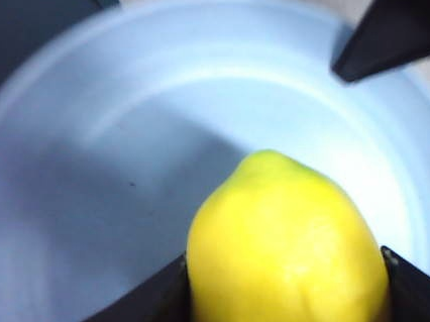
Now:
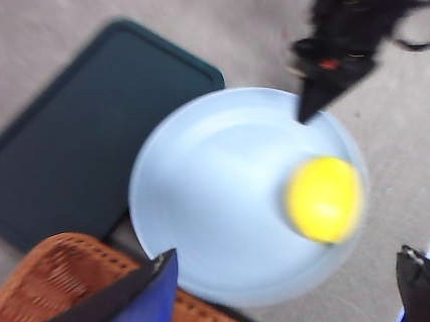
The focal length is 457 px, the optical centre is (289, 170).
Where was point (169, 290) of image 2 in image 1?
on the gripper
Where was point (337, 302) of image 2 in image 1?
out of view
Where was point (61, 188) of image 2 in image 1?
out of view
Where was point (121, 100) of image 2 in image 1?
out of view
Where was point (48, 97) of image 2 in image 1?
out of view
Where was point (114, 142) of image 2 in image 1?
out of view
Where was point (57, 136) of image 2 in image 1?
out of view
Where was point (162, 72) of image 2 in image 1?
out of view
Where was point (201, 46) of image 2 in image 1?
out of view
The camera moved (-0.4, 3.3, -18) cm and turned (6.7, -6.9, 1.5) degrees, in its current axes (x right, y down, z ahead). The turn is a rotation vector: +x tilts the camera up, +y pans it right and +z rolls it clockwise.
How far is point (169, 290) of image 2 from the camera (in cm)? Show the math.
In image 1: it moves with the camera, so can't triangulate
Estimated depth ≈ 11.9 cm
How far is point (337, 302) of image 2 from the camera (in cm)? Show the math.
In image 1: out of view, so can't triangulate
Estimated depth ≈ 43.5 cm
